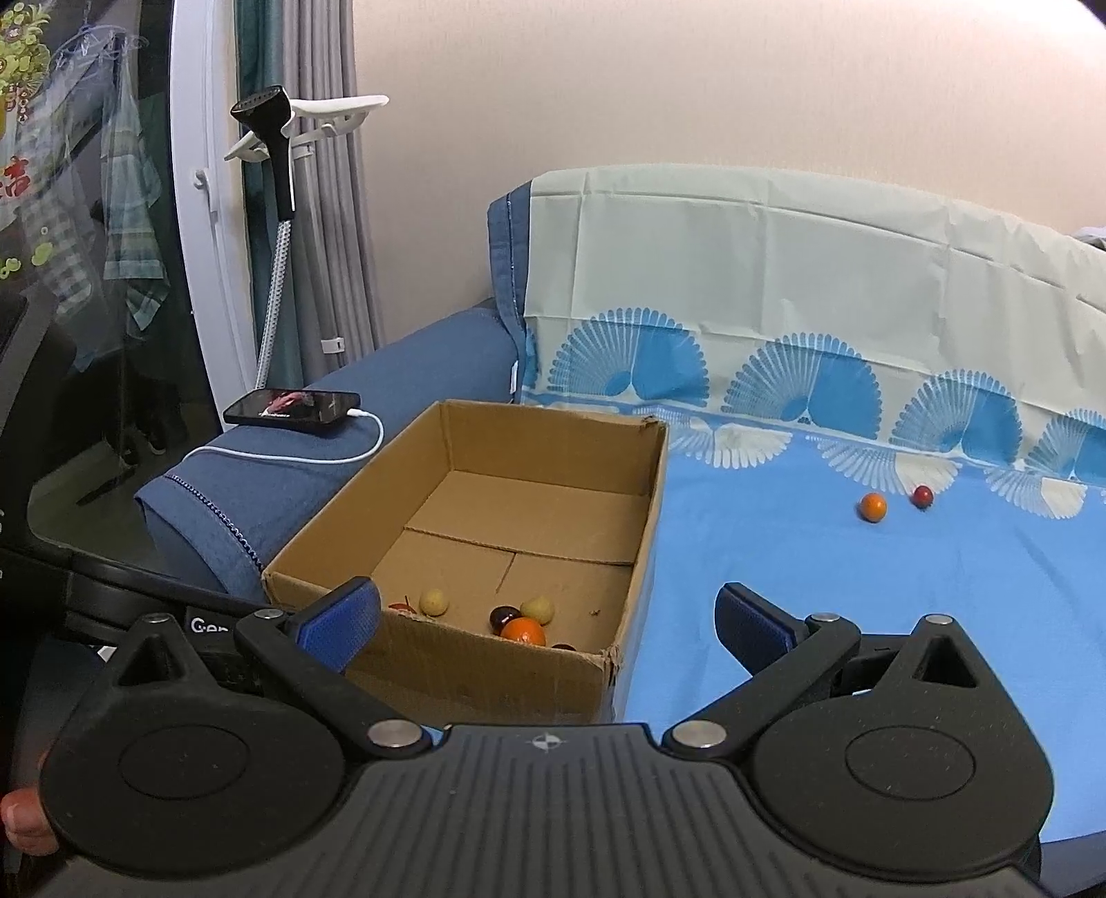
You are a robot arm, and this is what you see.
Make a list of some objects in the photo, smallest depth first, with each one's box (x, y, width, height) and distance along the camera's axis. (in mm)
1. orange fruit: [500, 617, 46, 29]; 399 mm
2. dark round fruit: [489, 606, 34, 30]; 430 mm
3. yellow-green fruit: [520, 596, 34, 30]; 437 mm
4. yellow-green fruit: [420, 589, 29, 28]; 451 mm
5. black smartphone: [223, 388, 137, 44]; 518 mm
6. orange fruit: [858, 493, 30, 30]; 572 mm
7. red fruit: [911, 485, 24, 25]; 580 mm
8. cardboard box: [263, 401, 403, 326]; 607 mm
9. black handheld showerhead: [231, 86, 64, 135]; 626 mm
10. white plastic hanger: [225, 95, 164, 68]; 686 mm
11. gray curtain: [283, 0, 98, 383]; 1029 mm

